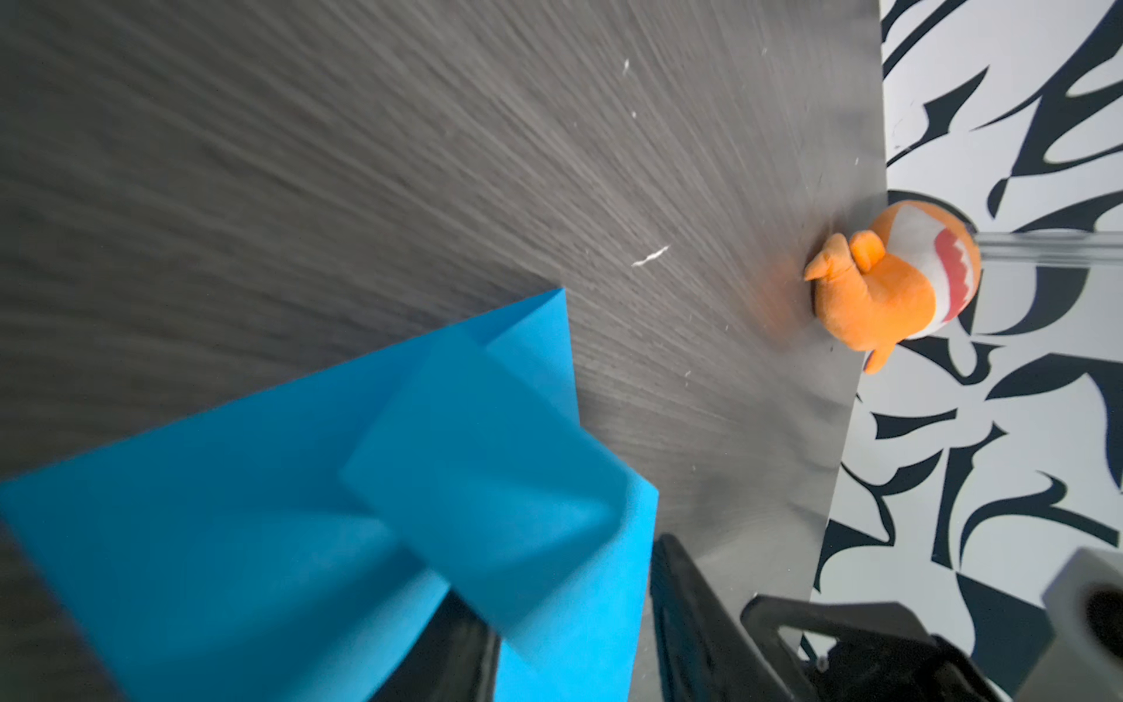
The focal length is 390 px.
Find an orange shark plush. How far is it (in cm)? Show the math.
Location: (895, 284)
Endpoints: (863, 231), (933, 330)
Size in the image = sqrt((933 - 863)**2 + (330 - 231)**2) = 121 px
Actual size ~ 10.6 cm
Depth = focal length * actual size / size in the image = 390 * 10.6 / 121 = 34.2 cm
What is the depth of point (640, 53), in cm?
12.1
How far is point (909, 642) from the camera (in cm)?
16.4
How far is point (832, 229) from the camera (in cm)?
35.0
